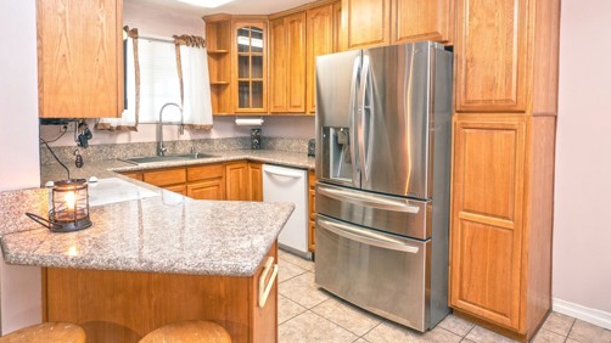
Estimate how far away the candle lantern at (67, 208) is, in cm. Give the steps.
Endpoints: (69, 179), (69, 231)
Real size ~ 18.0 cm
Apparent size = 231 - 179 = 52 px
Focal length ~ 370 px
Distance = focal length * real size / apparent size = 370 * 18.0 / 52 = 128.1 cm
